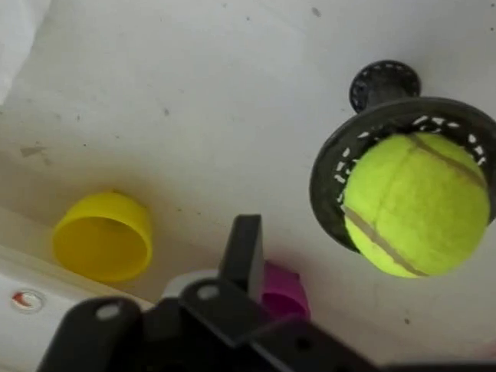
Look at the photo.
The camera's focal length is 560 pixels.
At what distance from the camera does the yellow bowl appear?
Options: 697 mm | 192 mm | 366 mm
366 mm
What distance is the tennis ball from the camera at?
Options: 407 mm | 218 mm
218 mm
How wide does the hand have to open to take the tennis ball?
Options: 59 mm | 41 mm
59 mm
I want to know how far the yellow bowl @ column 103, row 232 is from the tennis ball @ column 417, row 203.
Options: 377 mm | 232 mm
232 mm
